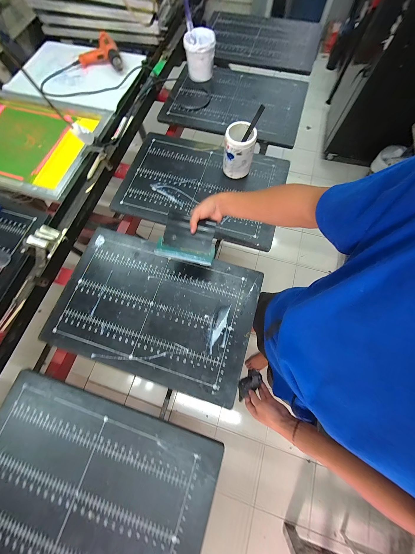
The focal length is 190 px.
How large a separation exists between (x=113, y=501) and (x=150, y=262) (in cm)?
61.9

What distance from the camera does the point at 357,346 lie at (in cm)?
26.2

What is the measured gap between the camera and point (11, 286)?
617 millimetres

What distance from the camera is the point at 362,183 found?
274 millimetres

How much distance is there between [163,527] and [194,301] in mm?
527

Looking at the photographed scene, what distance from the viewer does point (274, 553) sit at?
42.92 inches

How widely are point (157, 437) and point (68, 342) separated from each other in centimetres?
36.3

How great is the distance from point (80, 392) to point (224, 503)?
1307 mm

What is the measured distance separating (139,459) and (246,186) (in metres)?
0.907

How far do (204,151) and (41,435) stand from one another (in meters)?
1.055

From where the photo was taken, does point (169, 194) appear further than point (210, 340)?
Yes

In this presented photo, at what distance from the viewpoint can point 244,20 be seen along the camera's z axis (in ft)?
3.486

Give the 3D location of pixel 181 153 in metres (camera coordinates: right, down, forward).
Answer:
(-0.109, -0.508, 0.784)

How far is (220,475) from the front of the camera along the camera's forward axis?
1.219 metres

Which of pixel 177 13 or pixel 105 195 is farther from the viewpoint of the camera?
pixel 105 195

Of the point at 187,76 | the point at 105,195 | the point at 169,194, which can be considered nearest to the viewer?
the point at 169,194

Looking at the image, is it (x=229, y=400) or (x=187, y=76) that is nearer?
(x=229, y=400)

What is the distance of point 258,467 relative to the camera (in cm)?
128.1

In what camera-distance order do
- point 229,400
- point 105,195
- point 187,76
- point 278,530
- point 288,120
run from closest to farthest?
point 229,400, point 288,120, point 187,76, point 278,530, point 105,195

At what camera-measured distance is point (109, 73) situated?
970 mm

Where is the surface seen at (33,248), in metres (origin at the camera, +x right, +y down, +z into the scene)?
(-0.565, -0.091, 0.616)

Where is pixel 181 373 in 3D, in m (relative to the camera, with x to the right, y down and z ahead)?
(-0.072, 0.268, 0.529)

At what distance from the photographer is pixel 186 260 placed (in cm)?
53.2
